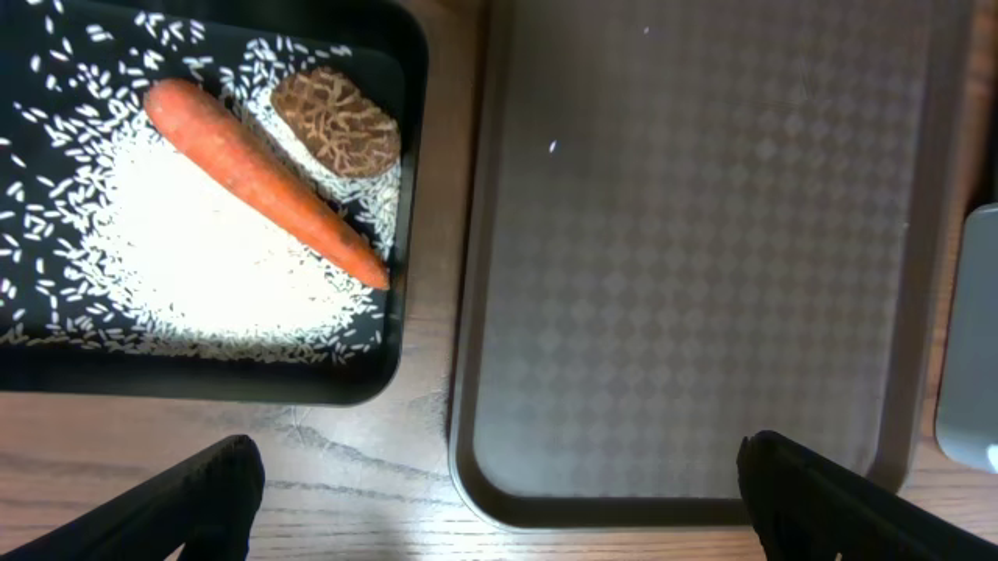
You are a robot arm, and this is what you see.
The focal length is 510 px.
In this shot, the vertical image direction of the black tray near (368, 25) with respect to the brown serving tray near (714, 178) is up.
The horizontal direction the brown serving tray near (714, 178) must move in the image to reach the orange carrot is left.
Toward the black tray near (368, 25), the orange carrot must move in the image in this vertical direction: up.
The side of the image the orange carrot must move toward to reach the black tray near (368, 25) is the right.
